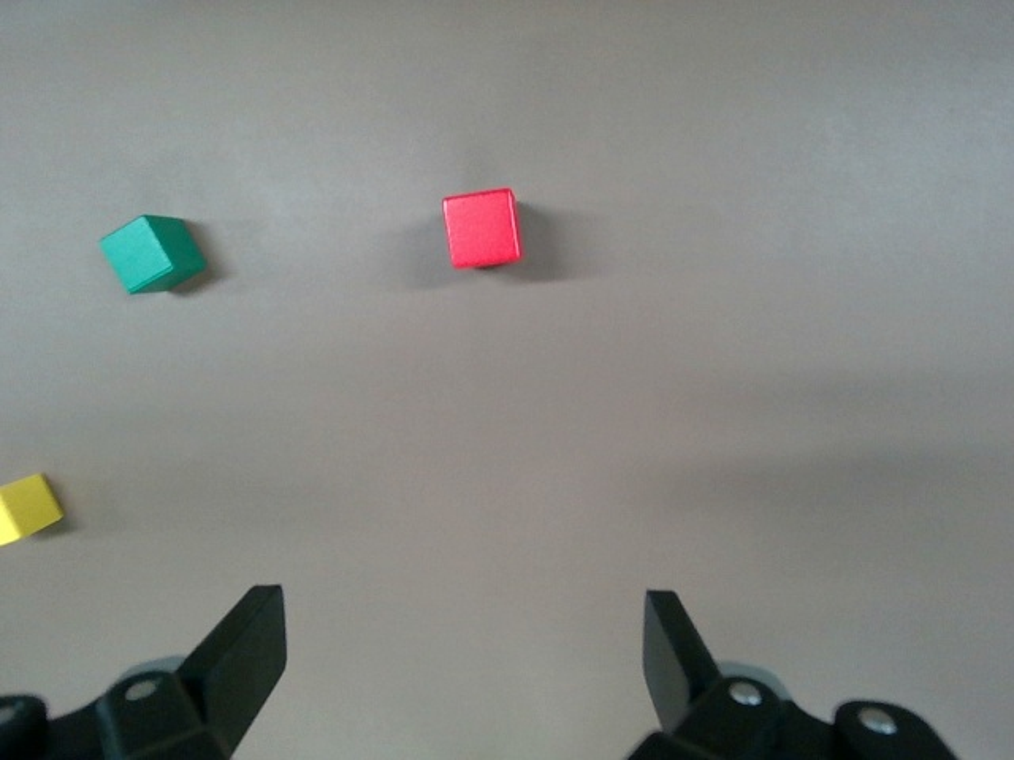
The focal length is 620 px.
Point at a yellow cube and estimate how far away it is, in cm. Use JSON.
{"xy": [29, 507], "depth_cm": 58.1}
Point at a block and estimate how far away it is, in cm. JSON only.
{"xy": [152, 254], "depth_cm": 50.2}
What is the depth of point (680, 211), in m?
0.507
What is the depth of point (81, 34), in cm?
52.0
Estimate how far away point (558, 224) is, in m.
0.518
